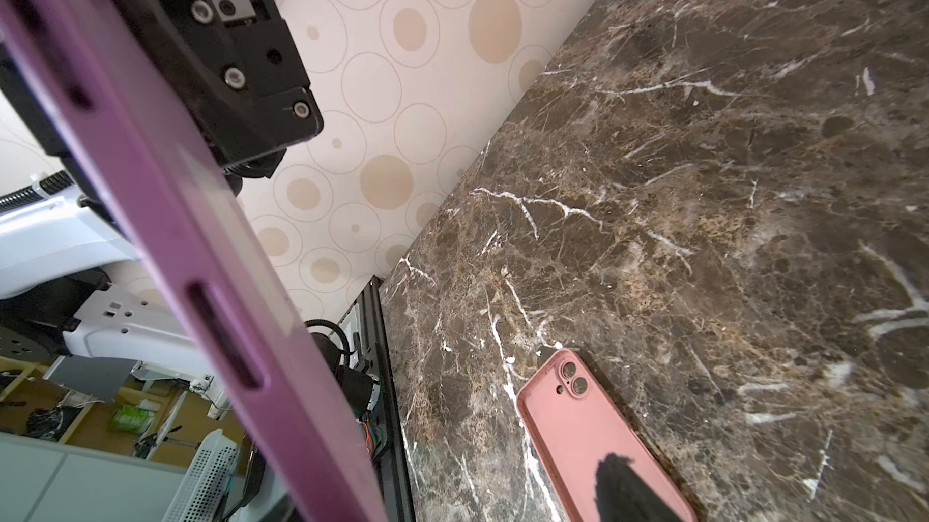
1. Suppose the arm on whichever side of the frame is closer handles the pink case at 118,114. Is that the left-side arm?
yes
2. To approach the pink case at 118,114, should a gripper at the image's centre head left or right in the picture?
left
